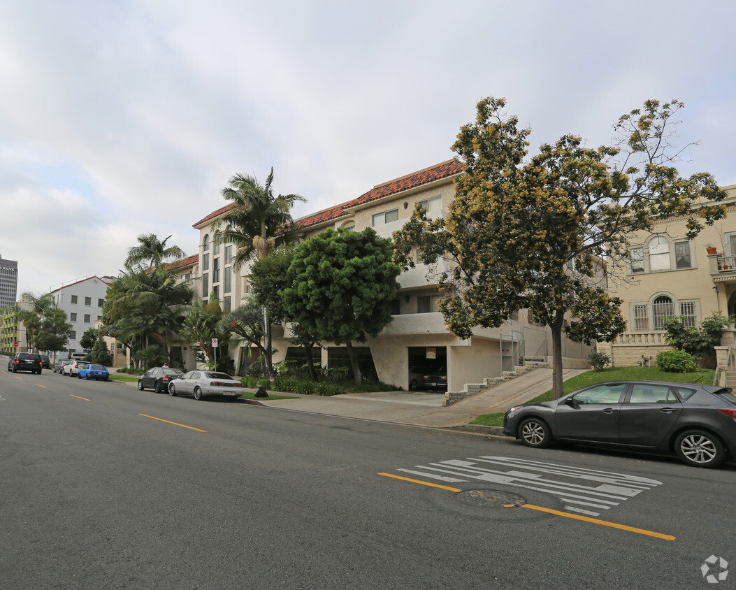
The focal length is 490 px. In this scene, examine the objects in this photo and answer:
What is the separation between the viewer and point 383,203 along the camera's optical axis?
2652 cm

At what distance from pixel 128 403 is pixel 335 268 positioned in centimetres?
947

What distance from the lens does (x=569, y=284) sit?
12.1 metres

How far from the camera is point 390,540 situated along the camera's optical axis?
174 inches

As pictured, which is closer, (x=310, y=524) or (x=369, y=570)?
(x=369, y=570)

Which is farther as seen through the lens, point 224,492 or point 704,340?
point 704,340

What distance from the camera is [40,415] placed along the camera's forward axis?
13.2m

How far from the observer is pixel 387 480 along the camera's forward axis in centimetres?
667

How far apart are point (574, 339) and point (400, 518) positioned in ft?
31.6

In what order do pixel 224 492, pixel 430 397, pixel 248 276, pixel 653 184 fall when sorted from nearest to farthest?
1. pixel 224 492
2. pixel 653 184
3. pixel 430 397
4. pixel 248 276

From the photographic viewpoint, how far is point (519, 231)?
464 inches

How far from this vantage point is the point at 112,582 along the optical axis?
3.64 meters

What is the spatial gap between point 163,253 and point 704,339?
39.3 metres

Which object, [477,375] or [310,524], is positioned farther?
[477,375]

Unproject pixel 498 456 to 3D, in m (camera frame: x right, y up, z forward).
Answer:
(2.34, -2.90, 8.70)

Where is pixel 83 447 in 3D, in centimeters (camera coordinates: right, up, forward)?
(-516, -277, 880)

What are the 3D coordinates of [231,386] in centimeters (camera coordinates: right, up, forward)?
(-566, -382, 2019)

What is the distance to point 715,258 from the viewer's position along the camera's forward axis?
19906 mm

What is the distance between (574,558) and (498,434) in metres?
7.95

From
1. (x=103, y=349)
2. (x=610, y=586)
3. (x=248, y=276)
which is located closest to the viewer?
(x=610, y=586)

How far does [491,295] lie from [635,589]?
980 cm

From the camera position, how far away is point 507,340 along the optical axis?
2552 cm

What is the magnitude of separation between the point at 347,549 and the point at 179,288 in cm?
4025
